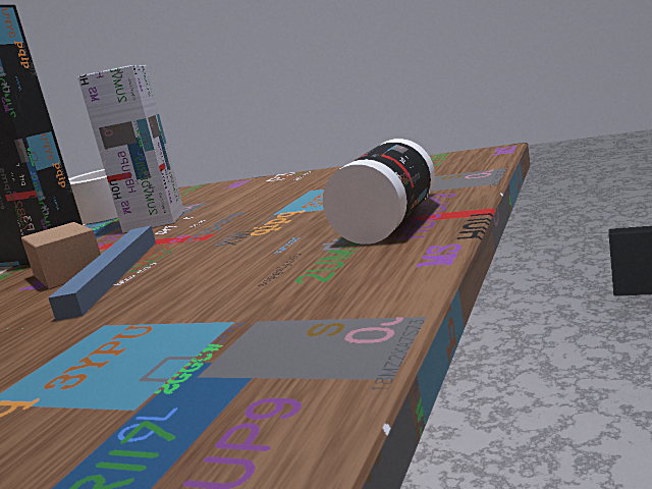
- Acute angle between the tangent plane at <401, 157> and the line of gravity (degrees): 48
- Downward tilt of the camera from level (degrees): 16
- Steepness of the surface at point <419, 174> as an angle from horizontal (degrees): 79
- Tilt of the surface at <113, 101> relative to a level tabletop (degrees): 90
